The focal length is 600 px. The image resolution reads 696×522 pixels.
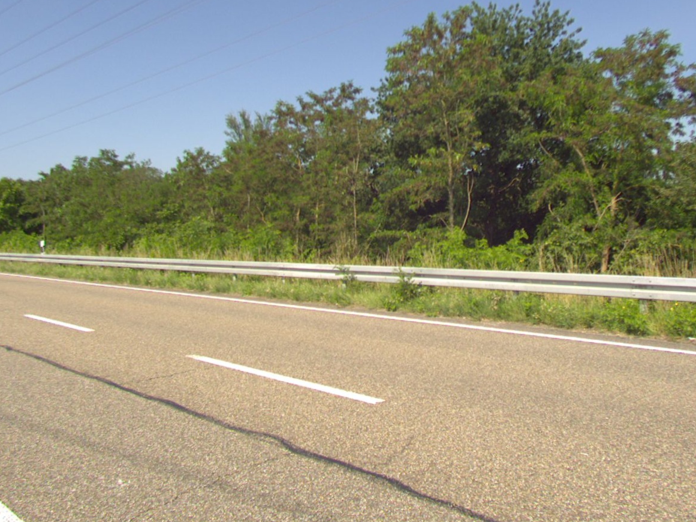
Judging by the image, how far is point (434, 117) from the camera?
2063 cm

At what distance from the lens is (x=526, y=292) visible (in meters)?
9.67

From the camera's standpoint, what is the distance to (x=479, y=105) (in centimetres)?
2337

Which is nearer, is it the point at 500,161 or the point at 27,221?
the point at 500,161

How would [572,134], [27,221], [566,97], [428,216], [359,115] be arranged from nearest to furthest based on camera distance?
[566,97], [572,134], [359,115], [428,216], [27,221]

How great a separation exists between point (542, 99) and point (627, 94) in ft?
10.1

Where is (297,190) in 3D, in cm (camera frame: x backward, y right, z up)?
(-3289, -278, 377)

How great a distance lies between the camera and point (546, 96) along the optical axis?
20692 mm

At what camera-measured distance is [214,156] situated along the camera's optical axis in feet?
103

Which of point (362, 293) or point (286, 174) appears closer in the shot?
point (362, 293)

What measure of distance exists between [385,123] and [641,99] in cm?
994

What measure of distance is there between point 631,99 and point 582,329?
15.1 m

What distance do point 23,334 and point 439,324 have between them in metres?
6.42

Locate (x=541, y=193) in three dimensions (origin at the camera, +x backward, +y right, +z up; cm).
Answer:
(-2211, 725, 245)

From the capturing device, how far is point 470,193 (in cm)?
2516

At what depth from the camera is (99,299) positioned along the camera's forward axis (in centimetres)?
1471

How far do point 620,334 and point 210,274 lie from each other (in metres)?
10.8

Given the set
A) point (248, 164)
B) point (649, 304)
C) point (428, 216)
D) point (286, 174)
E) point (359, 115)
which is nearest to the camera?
point (649, 304)

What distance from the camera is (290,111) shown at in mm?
28048

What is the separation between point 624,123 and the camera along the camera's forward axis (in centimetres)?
1871

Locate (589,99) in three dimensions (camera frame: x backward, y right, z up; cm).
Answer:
(-2161, 897, 580)

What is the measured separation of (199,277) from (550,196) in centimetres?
1194

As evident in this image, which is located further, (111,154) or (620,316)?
(111,154)
